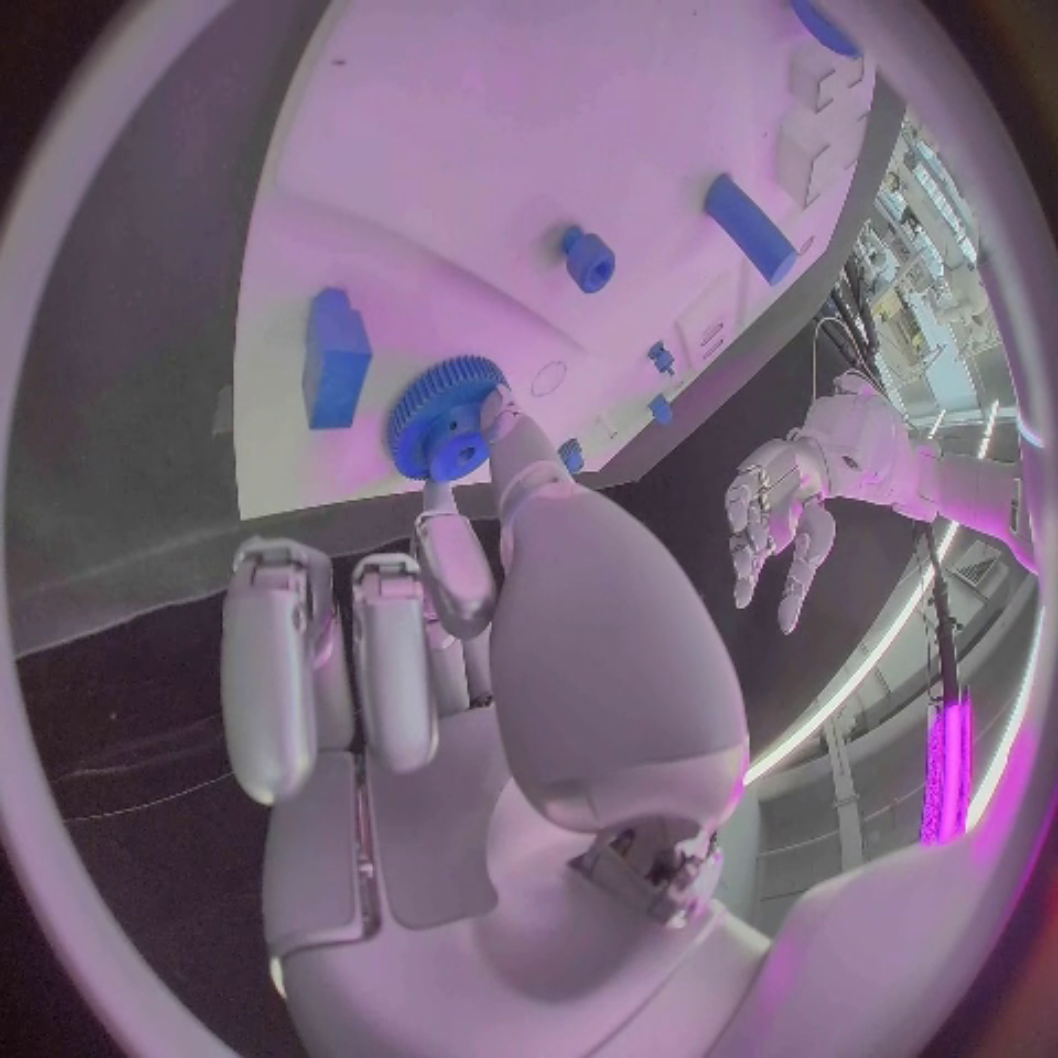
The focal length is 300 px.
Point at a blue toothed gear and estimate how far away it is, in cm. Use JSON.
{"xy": [435, 428], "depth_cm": 11.4}
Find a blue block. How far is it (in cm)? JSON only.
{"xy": [336, 340], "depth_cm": 5.4}
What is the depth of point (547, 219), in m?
0.066
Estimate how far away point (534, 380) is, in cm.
15.3
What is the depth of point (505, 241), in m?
0.067
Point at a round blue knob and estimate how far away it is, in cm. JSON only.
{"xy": [589, 258], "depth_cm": 6.9}
